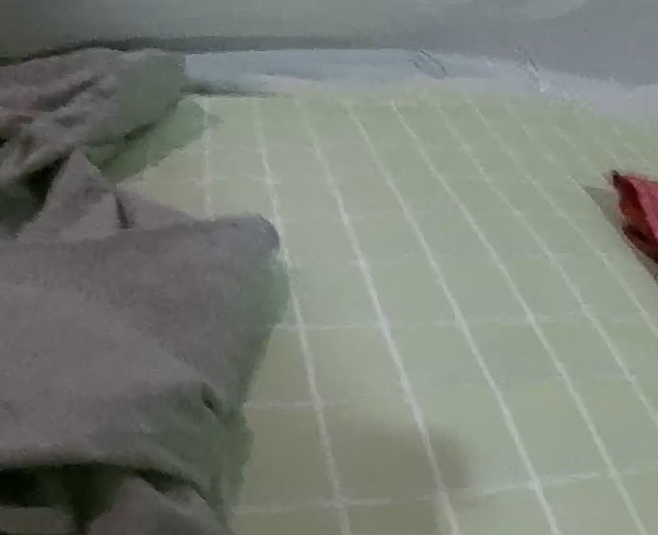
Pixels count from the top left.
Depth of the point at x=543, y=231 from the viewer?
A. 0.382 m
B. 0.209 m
A. 0.382 m
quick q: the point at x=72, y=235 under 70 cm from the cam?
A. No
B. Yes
B. Yes
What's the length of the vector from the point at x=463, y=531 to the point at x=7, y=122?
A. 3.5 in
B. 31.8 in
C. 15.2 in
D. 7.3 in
C. 15.2 in
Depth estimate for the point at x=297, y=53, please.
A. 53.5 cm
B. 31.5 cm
A. 53.5 cm
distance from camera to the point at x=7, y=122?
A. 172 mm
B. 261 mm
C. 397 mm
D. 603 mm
C. 397 mm
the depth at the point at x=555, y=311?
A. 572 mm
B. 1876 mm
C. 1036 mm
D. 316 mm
D. 316 mm
